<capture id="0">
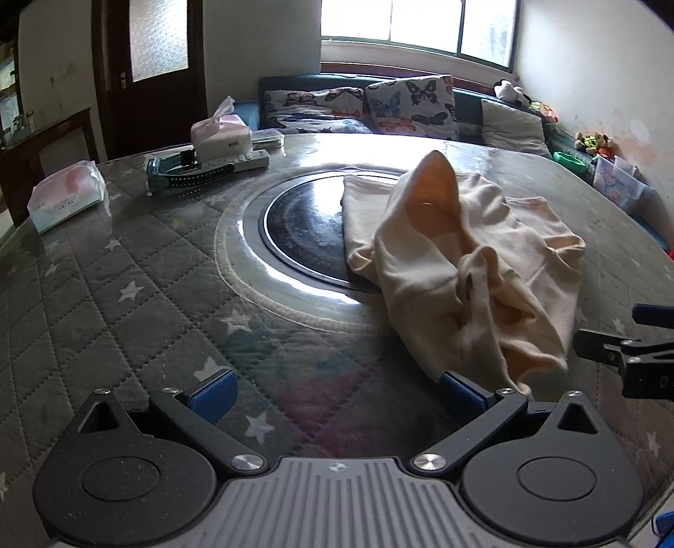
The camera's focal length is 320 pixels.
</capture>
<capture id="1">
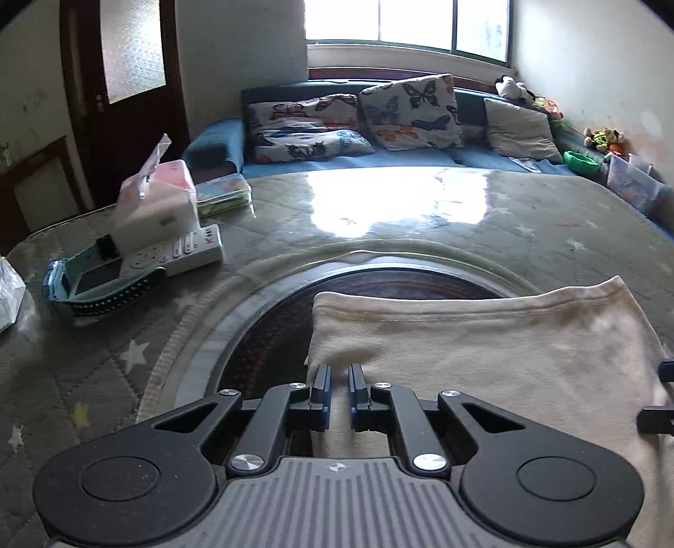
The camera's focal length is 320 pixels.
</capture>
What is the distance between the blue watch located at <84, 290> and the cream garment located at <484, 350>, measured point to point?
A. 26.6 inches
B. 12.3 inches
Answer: B.
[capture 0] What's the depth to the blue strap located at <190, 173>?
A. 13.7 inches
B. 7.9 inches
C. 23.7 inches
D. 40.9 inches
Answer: A.
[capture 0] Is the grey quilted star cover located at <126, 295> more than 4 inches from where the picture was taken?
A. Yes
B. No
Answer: A.
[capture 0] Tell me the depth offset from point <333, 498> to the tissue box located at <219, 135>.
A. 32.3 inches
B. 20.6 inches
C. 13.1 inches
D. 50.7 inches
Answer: C.
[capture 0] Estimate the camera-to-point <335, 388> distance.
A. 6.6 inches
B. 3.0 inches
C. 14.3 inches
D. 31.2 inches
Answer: A.
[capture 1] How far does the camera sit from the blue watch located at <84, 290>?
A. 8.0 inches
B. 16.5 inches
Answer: A.
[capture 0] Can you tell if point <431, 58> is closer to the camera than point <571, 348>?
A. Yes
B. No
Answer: B.
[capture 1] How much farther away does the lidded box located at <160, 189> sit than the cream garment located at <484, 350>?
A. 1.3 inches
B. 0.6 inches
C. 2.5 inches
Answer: C.
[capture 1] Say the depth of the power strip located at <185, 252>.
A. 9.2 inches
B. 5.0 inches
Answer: A.
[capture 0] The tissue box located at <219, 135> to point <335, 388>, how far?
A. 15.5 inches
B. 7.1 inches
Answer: A.
